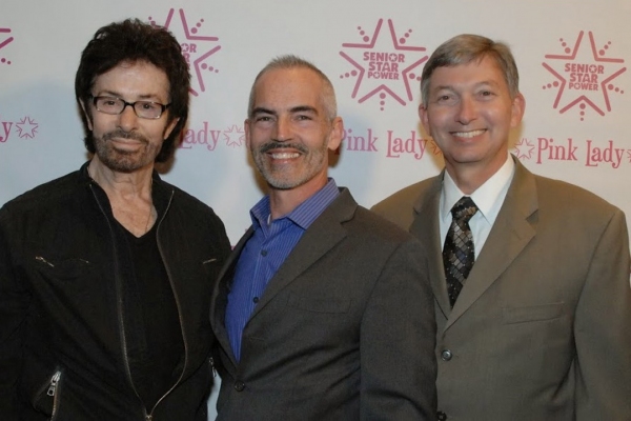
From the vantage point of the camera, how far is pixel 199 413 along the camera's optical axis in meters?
2.40

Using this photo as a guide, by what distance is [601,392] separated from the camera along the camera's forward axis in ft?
6.69

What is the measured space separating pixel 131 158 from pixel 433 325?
3.30ft

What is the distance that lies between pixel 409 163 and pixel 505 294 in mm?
977

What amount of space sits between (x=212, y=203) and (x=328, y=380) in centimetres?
116

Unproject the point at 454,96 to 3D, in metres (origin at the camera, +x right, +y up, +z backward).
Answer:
(0.42, 0.34, -2.27)

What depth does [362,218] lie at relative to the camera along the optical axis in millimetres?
2102

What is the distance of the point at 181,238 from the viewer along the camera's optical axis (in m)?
2.35

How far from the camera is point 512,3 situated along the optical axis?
9.57 feet

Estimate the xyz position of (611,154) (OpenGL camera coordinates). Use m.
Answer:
(1.16, 0.22, -2.97)

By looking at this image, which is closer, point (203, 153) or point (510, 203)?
point (510, 203)

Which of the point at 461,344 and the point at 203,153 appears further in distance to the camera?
the point at 203,153

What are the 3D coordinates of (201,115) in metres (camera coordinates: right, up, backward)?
(-0.43, 0.36, -2.89)

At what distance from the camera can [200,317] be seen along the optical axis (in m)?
2.28

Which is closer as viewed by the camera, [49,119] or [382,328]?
[382,328]

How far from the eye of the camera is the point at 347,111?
2916mm

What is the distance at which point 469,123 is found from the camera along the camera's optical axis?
7.24 feet

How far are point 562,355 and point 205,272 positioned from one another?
3.53ft

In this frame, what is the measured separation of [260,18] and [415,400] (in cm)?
162

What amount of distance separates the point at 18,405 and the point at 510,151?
1.95m

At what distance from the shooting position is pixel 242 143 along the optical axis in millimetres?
2910
